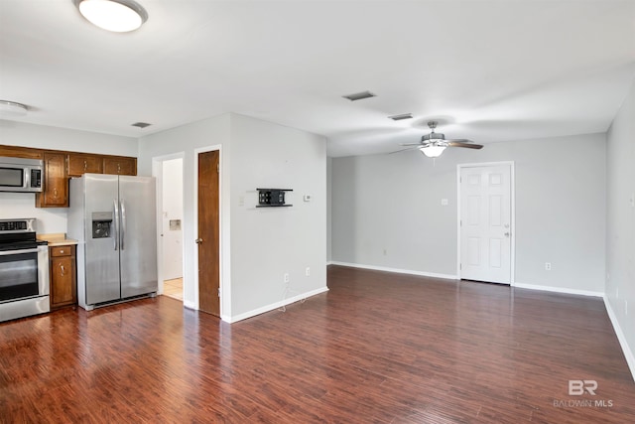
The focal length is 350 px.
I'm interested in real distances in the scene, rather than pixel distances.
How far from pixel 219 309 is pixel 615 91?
4.79 metres

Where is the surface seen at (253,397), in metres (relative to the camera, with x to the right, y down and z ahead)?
(-0.47, 1.37, 2.58)

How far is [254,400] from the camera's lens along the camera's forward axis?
2.54 metres

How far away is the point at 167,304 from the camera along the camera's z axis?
5.00 metres

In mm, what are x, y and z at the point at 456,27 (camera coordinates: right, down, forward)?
(847, -1122, 2125)

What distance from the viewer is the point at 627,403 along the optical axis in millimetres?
2508

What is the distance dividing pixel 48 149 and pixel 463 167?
6598 mm

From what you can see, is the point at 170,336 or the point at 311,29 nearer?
the point at 311,29

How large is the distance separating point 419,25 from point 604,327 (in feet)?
13.5

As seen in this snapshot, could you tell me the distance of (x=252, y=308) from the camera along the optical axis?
4.42 meters

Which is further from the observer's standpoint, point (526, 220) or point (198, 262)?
point (526, 220)

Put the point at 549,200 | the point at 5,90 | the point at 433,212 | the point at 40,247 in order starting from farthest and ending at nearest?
1. the point at 433,212
2. the point at 549,200
3. the point at 40,247
4. the point at 5,90

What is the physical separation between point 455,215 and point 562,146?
6.45 feet

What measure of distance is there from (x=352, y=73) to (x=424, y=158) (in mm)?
4312

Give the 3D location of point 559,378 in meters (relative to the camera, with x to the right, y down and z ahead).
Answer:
(1.97, 1.36, 2.85)

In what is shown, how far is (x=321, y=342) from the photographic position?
3.61 metres

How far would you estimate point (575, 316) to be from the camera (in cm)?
441

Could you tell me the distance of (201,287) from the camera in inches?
182

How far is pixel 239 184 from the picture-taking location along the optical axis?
424 centimetres

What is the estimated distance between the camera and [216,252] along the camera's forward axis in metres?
4.35

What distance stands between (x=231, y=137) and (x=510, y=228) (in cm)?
486

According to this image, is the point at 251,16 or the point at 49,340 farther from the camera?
the point at 49,340

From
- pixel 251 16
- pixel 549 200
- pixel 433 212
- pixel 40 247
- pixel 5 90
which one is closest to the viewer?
pixel 251 16
